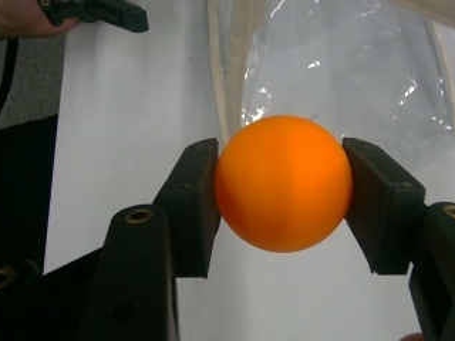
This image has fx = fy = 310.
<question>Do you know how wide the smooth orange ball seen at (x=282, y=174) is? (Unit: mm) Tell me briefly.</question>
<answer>Width-wise, the smooth orange ball seen at (x=282, y=174) comes in at 42 mm.</answer>
